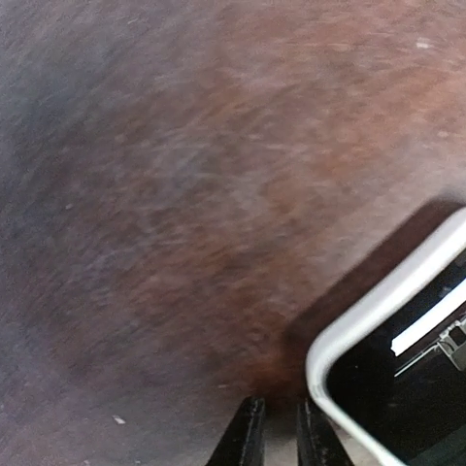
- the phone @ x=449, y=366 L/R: right
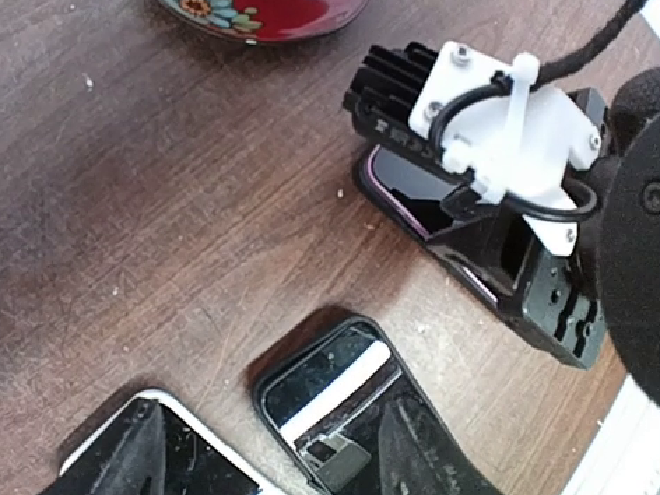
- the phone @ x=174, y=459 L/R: left
